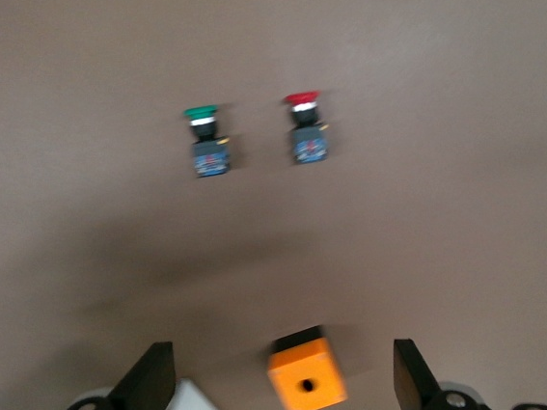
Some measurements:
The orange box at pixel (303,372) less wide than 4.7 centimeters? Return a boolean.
False
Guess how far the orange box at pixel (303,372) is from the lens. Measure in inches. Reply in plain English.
Seen from the camera, the orange box at pixel (303,372) lies at a depth of 18.4 inches.
